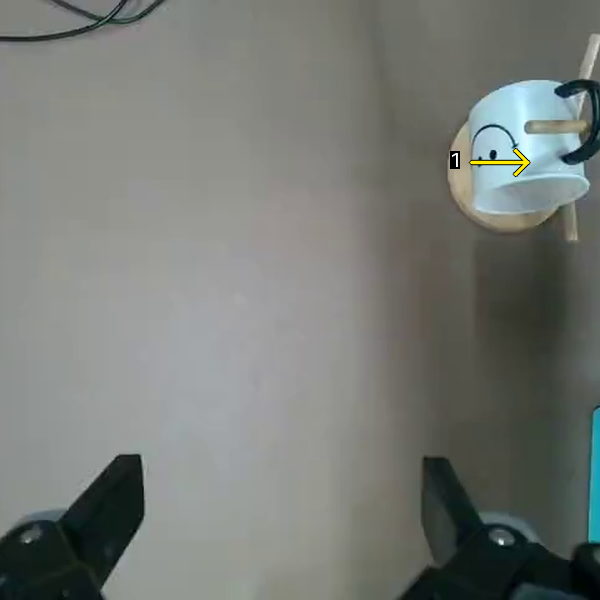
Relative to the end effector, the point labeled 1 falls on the right.
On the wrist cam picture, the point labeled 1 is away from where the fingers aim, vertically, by 5 in up.
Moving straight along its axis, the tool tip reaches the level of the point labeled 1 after 10 in.
